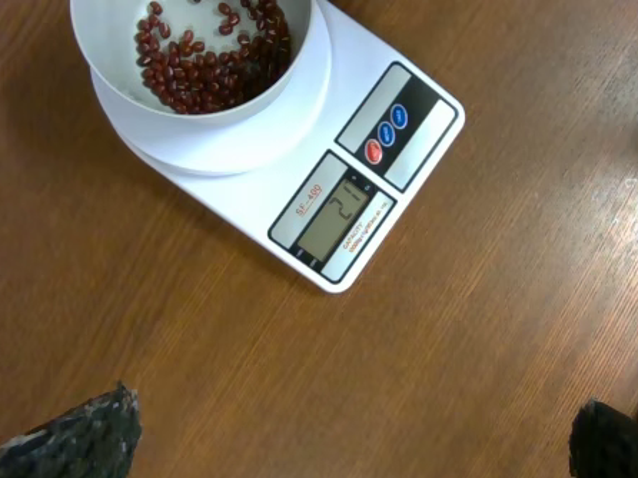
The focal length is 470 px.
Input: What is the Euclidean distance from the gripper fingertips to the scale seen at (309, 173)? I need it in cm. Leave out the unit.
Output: 21.9
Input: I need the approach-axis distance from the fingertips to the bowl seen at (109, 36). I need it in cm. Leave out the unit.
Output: 20.4
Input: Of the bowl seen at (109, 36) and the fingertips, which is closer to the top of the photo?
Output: the bowl seen at (109, 36)
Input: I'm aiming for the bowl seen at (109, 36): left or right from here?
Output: left
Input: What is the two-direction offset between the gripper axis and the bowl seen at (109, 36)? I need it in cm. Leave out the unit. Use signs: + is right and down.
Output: -13.6, -7.0
